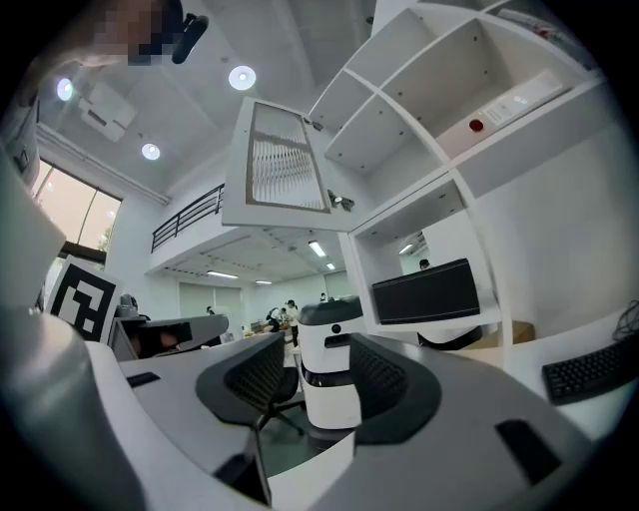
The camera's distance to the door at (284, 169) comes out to 0.36 metres.
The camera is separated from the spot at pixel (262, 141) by 0.36 metres.
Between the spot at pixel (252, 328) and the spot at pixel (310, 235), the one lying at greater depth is the spot at pixel (252, 328).
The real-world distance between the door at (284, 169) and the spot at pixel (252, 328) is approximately 7.04 metres.
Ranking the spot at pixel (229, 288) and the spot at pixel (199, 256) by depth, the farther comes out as the spot at pixel (229, 288).
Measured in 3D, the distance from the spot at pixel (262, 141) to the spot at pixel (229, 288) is 6.79 metres.
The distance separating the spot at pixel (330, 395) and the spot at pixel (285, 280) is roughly 5.75 metres.
